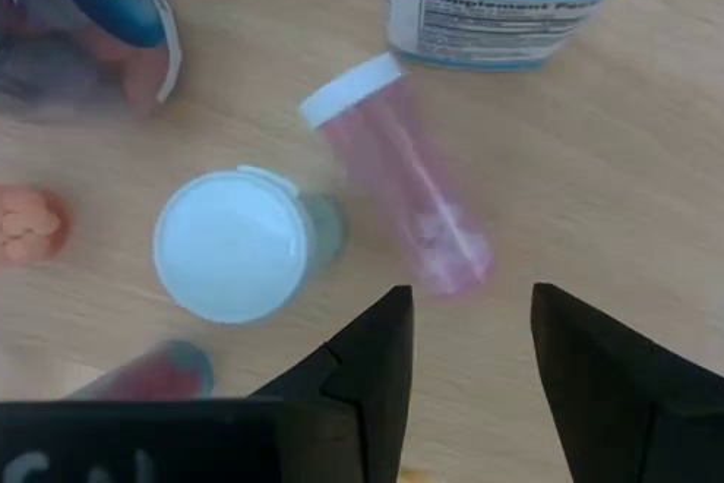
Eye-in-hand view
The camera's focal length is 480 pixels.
* **end effector lateral offset to the label seen at (461, 27):** left 0.003 m
* **gripper move toward the pink bottle seen at (432, 224):** left 0.009 m / up 0.007 m / forward 0.035 m
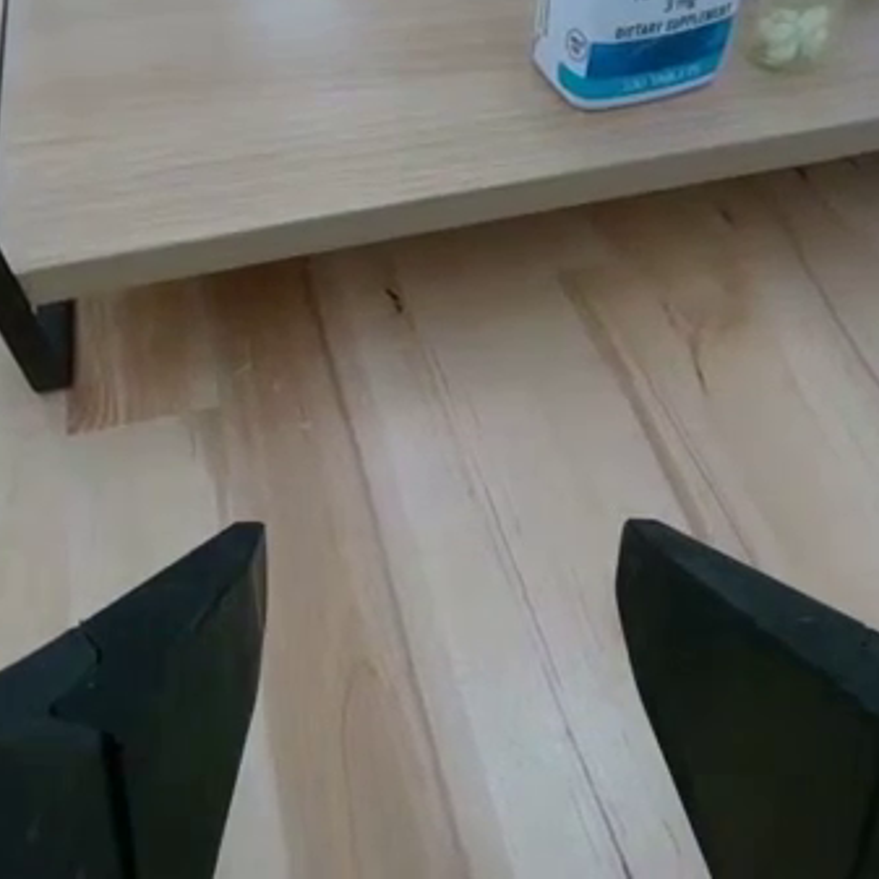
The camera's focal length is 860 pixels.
* **end effector lateral offset to the white bottle:** right 0.055 m
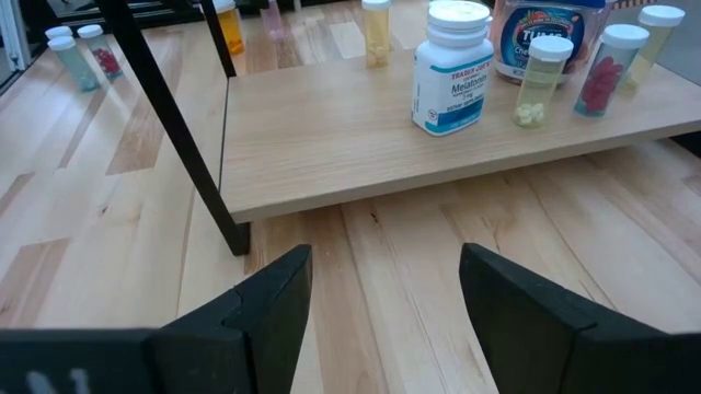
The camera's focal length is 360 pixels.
* **end effector lateral offset to the small white-capped bottle seen at (454, 56):** right 0.051 m
